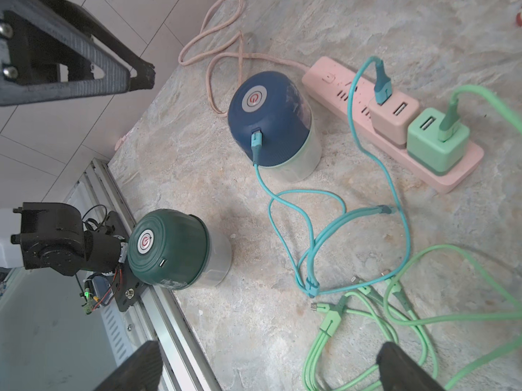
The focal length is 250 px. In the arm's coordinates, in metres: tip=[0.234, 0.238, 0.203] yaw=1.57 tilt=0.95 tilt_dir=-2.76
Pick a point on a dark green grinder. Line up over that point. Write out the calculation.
Dark green grinder: pixel (170, 246)
Where the gripper would land: (356, 334)
Offset right in the picture: about -0.164 m
Offset up in the picture: about 0.081 m
Picture right, in the arm's axes = (cos(yaw), sin(yaw)) = (cos(1.57), sin(1.57)) = (0.001, 1.000)
Picture up, in the arm's axes = (-sin(yaw), cos(yaw)) = (-1.000, 0.001)
Move = offset right * picture right + offset up * picture up = -0.164 * (0.001, 1.000) + 0.081 * (-1.000, 0.001) = (-0.081, -0.164) m
Target = tip + move = (0.234, 0.238) + (-0.081, -0.164) = (0.153, 0.074) m
Length of the move = sqrt((-0.081)^2 + (-0.164)^2) = 0.183 m
Lined up already (within 0.02 m)? 0.183 >= 0.02, so no
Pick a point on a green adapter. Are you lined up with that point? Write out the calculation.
Green adapter: pixel (438, 139)
Where the gripper would land: (356, 334)
Offset right in the picture: about 0.096 m
Offset up in the picture: about 0.140 m
Picture right, in the arm's axes = (cos(yaw), sin(yaw)) = (cos(1.57), sin(1.57)) = (0.001, 1.000)
Picture up, in the arm's axes = (-sin(yaw), cos(yaw)) = (-1.000, 0.001)
Move = offset right * picture right + offset up * picture up = 0.096 * (0.001, 1.000) + 0.140 * (-1.000, 0.001) = (-0.140, 0.096) m
Target = tip + move = (0.234, 0.238) + (-0.140, 0.096) = (0.094, 0.334) m
Length of the move = sqrt((-0.140)^2 + 0.096^2) = 0.170 m
Lined up (within 0.02 m)? 0.170 >= 0.02, so no
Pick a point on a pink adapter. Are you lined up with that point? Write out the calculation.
Pink adapter: pixel (388, 118)
Where the gripper would land: (356, 334)
Offset right in the picture: about 0.064 m
Offset up in the picture: about 0.170 m
Picture right, in the arm's axes = (cos(yaw), sin(yaw)) = (cos(1.57), sin(1.57)) = (0.001, 1.000)
Picture up, in the arm's axes = (-sin(yaw), cos(yaw)) = (-1.000, 0.001)
Move = offset right * picture right + offset up * picture up = 0.064 * (0.001, 1.000) + 0.170 * (-1.000, 0.001) = (-0.170, 0.064) m
Target = tip + move = (0.234, 0.238) + (-0.170, 0.064) = (0.064, 0.302) m
Length of the move = sqrt((-0.170)^2 + 0.064^2) = 0.182 m
Lined up (within 0.02 m)? 0.182 >= 0.02, so no
